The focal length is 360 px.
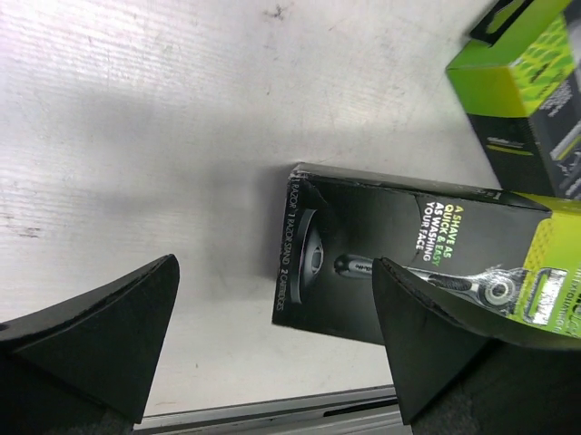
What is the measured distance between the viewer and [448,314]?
0.282ft

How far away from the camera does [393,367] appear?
12.2 centimetres

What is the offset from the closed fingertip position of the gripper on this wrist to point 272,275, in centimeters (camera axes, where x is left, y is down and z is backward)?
(0.7, 2.4, -11.8)

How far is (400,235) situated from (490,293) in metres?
0.059

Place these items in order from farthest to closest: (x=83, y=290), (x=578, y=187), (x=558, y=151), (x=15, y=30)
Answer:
(x=578, y=187), (x=558, y=151), (x=83, y=290), (x=15, y=30)

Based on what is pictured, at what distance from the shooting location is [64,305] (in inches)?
3.61

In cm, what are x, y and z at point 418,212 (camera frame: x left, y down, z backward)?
(-6.9, -0.5, -19.0)

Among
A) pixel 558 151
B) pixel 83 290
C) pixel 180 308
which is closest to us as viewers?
pixel 83 290

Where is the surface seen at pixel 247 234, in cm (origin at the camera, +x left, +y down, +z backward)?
(2.9, 0.9, -24.8)

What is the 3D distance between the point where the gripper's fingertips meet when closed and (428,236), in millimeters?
91

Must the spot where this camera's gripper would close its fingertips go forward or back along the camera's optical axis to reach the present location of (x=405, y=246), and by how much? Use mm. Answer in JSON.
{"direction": "forward", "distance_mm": 45}

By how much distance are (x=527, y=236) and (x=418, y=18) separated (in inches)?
6.56

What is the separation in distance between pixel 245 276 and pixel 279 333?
6.3cm

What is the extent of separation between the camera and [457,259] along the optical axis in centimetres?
19.2

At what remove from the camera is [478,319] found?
0.082 meters

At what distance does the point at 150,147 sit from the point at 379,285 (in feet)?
0.489

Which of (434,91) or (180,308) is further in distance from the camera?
(434,91)

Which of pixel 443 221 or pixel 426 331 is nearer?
pixel 426 331

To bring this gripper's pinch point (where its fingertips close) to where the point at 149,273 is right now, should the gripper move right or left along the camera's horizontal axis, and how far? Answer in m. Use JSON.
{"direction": "left", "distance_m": 0.042}

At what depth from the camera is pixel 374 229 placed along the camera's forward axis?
195 mm

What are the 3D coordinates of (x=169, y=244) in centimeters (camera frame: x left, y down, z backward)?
(7.6, 1.5, -22.7)

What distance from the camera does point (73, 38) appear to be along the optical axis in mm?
175

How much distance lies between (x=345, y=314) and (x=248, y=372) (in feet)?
0.396

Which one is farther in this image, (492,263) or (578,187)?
(578,187)

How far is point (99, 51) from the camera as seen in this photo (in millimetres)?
181

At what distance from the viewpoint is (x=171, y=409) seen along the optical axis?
268mm

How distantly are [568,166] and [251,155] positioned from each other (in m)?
0.252
